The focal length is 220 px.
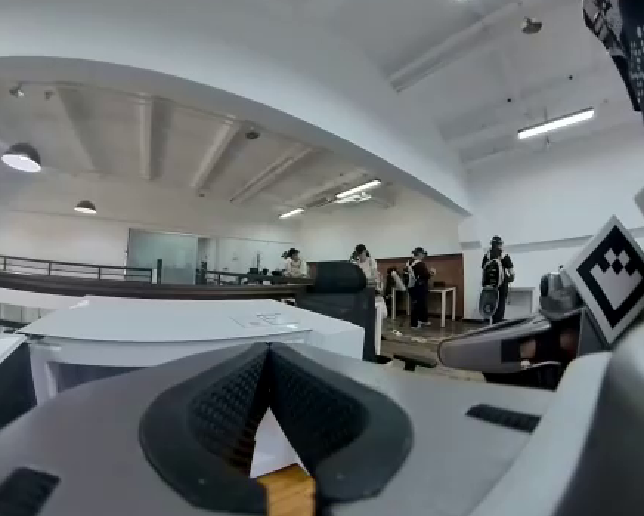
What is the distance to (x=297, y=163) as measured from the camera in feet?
13.62

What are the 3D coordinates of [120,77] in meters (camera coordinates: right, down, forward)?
(-1.060, -1.004, 0.663)

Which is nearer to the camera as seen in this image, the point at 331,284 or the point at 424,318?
the point at 331,284

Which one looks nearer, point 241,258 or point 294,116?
point 294,116

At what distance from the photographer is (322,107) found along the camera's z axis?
1.58m

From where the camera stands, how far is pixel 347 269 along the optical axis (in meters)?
1.31

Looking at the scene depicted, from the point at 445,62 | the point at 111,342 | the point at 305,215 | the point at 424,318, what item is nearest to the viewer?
the point at 111,342

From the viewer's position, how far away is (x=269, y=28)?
1.26 metres

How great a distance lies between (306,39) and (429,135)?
2289 millimetres

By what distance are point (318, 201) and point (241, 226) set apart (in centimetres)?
187.4

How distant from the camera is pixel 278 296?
1199mm

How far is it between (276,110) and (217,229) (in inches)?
162.57

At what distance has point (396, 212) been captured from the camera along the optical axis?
5.10m

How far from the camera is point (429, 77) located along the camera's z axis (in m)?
2.36

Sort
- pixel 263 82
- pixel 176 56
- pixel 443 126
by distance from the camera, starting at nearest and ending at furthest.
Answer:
1. pixel 176 56
2. pixel 263 82
3. pixel 443 126

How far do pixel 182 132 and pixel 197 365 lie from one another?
4.29m

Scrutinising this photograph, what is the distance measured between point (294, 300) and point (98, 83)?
172.5 centimetres

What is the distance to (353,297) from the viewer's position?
1.31 metres

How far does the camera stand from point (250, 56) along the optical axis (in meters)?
1.14

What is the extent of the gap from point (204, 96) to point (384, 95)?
2195 millimetres

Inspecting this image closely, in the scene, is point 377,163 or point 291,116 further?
point 377,163

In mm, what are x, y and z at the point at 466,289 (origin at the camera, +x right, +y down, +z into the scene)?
(2890, 648, 4309)

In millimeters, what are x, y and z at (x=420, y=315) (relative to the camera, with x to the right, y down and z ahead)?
(1931, 1126, 4348)
